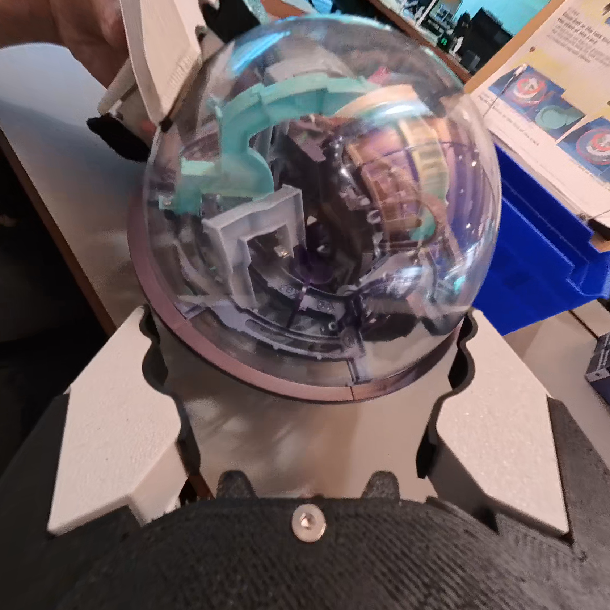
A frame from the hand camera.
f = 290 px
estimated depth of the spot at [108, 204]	20.4cm
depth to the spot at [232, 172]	9.1cm
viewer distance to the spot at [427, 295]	9.7cm
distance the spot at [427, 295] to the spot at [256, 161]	6.9cm
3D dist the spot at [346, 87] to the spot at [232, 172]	4.2cm
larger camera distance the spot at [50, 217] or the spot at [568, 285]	the spot at [568, 285]
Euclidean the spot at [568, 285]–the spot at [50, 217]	39.1cm
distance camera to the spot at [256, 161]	9.0cm
